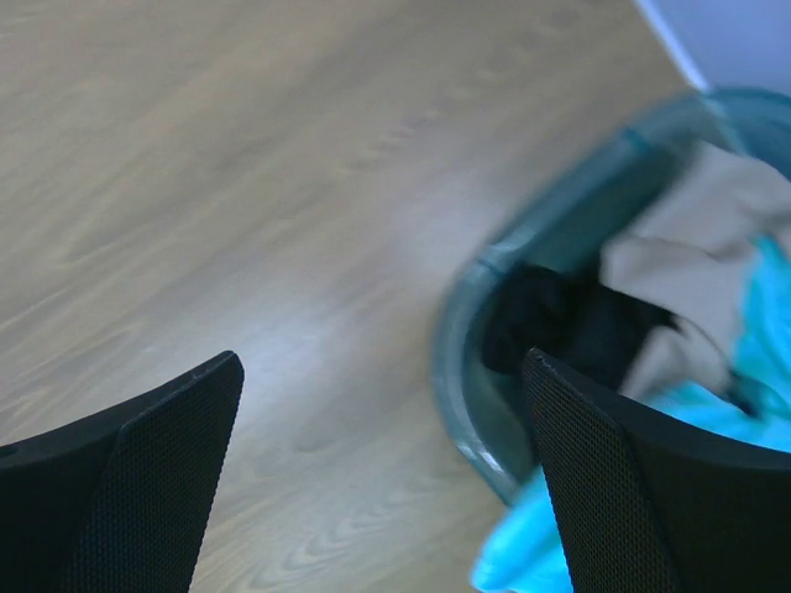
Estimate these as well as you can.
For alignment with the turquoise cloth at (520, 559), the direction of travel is right.
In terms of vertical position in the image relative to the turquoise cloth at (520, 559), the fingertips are further up.
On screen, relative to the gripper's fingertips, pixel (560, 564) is lower.
